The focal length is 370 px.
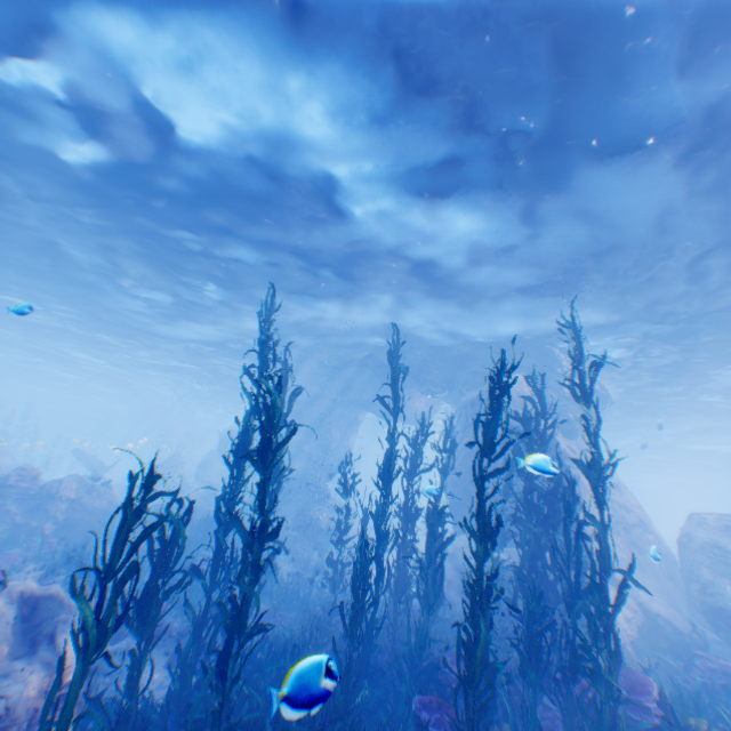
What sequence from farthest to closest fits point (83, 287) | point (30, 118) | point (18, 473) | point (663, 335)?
point (83, 287)
point (663, 335)
point (18, 473)
point (30, 118)

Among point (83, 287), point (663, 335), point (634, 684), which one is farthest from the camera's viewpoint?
point (83, 287)

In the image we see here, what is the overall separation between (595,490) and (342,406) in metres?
20.4

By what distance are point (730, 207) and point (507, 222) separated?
18.1 ft

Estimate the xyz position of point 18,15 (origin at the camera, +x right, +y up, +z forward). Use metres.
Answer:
(-7.28, 7.36, 7.68)

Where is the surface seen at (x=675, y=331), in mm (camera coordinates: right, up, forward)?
(13535, 1471, 15953)

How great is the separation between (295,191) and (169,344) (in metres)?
20.9

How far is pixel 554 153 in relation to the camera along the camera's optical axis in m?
8.95

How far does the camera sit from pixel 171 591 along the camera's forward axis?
18.8ft

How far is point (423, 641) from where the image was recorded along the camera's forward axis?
23.9 ft

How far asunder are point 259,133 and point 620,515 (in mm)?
19744

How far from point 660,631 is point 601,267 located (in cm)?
1140

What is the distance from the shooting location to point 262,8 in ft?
22.9

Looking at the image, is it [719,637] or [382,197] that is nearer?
[382,197]

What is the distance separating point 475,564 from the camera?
527 centimetres

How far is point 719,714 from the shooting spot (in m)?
7.16

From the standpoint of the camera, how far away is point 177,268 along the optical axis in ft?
55.0

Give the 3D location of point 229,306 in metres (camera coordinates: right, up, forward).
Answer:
(-7.40, 3.19, 19.81)

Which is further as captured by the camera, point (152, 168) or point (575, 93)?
point (152, 168)

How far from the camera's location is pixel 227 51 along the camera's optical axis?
779cm

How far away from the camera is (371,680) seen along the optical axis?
8109 millimetres

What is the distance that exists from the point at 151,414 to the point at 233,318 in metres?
44.2

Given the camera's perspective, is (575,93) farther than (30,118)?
No
